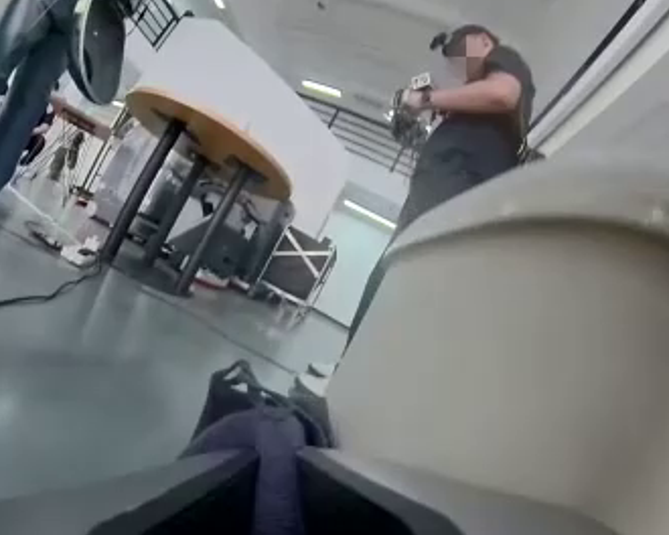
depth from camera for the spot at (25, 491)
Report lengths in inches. The distance between the lens and the spot at (25, 491) is 6.1 in.
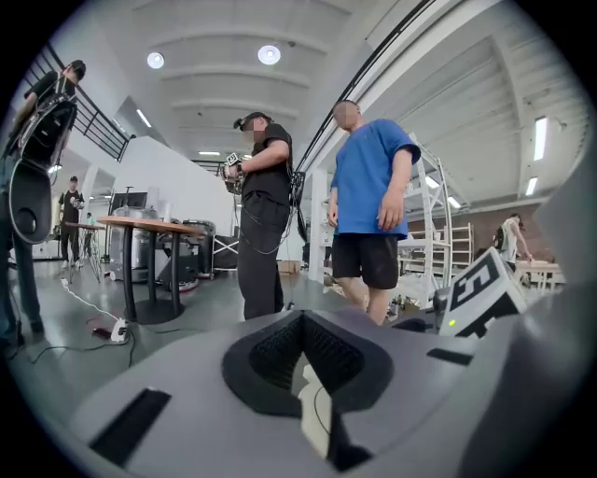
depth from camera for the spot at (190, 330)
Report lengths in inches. The distance between the lens and the spot at (190, 330) is 29.5 in.
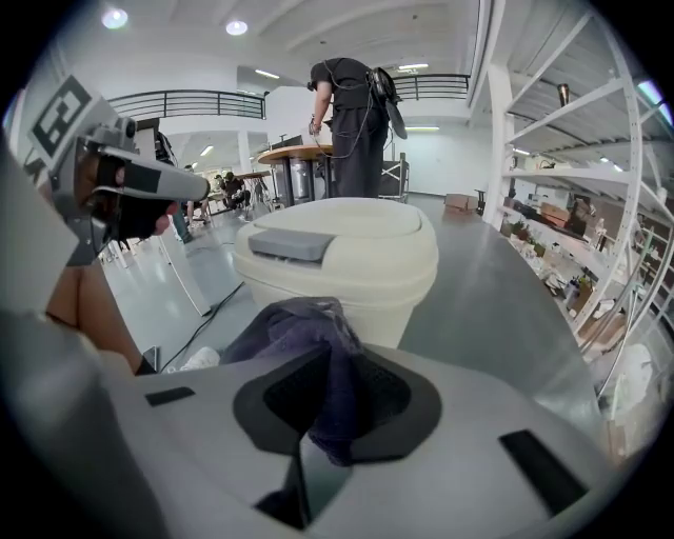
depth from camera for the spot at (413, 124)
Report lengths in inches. The distance between the lens and the spot at (413, 124) is 144.0 in.
